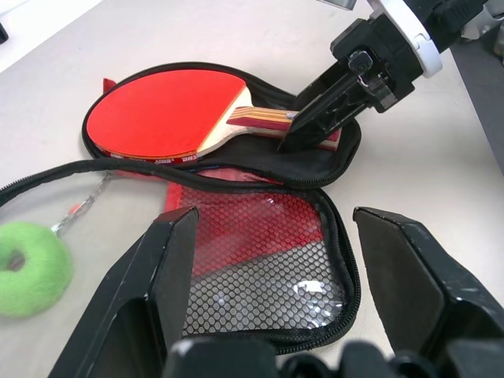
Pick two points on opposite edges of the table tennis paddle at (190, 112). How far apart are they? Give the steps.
True size ≈ 14.9 cm
Endpoints: (87, 132), (251, 102)
Apparent size = sqrt((251 - 87)^2 + (132 - 102)^2) = 167 px
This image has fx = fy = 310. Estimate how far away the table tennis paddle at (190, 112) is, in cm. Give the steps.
Distance from the camera = focal length * true size / apparent size = 310 * 14.9 / 167 = 27.7 cm
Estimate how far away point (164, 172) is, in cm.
22.8
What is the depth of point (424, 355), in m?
0.066
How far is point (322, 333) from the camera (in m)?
0.159
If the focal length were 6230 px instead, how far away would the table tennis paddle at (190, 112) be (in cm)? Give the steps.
Distance from the camera = focal length * true size / apparent size = 6230 * 14.9 / 167 = 555.9 cm
